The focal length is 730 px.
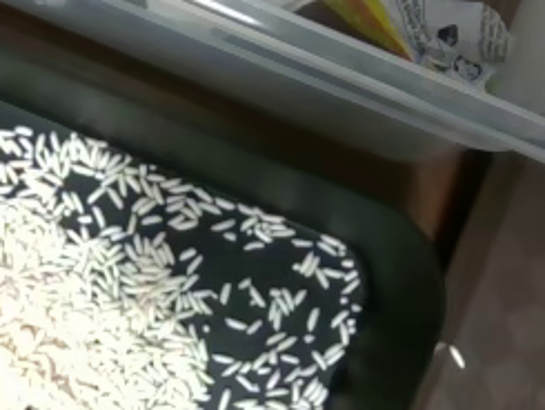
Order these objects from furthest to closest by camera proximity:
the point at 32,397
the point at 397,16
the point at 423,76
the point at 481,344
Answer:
the point at 481,344, the point at 32,397, the point at 397,16, the point at 423,76

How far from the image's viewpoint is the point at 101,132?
0.213 metres

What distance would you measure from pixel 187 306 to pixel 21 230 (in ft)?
0.176

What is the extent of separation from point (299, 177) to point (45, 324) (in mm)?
85

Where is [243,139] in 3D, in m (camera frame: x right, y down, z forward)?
(-0.009, -0.019, 0.215)

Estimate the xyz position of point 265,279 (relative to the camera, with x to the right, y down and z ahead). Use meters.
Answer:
(-0.003, 0.022, 0.214)

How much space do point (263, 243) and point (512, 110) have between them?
0.102m

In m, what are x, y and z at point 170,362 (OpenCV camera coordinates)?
(-0.030, 0.046, 0.209)

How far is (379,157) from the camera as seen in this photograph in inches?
8.65

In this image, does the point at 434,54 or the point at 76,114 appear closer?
the point at 434,54

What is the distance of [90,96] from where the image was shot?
0.210 m

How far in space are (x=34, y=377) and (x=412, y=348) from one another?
11.0 centimetres

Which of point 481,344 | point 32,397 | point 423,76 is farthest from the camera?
point 481,344

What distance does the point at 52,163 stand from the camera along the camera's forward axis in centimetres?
20.9

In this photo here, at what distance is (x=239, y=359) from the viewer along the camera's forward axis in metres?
0.212

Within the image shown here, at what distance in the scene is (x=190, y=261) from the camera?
0.212 m

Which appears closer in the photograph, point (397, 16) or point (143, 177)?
point (397, 16)

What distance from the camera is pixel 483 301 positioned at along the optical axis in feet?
0.727

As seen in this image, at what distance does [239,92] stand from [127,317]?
2.87 inches

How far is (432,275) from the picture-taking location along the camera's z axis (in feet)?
0.718

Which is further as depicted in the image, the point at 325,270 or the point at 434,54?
the point at 325,270

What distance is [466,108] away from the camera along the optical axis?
12.7 centimetres

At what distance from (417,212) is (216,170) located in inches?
2.42
